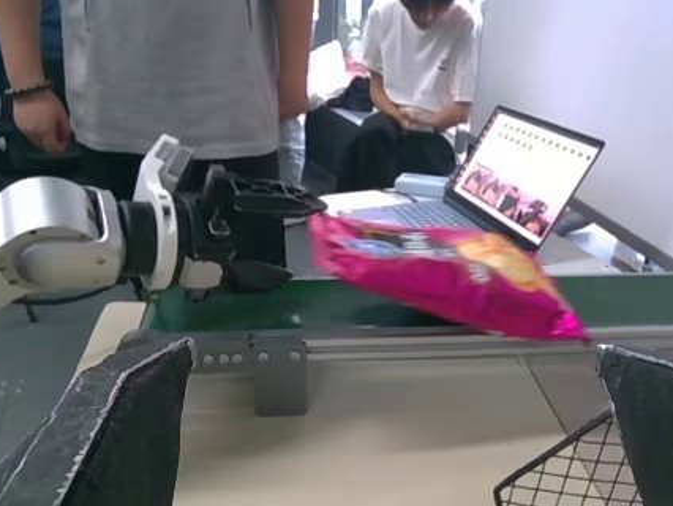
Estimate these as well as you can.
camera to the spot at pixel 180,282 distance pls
42.2cm

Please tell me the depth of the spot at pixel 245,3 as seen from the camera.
98.1cm

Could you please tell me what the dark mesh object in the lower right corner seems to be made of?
Metal wire

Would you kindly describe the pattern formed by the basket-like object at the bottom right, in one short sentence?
It has a crisscross grid of thin dark lines.

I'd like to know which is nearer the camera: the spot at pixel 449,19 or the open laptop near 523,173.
the open laptop near 523,173

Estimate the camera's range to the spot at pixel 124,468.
6.9cm

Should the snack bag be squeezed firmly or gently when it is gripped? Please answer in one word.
Gently

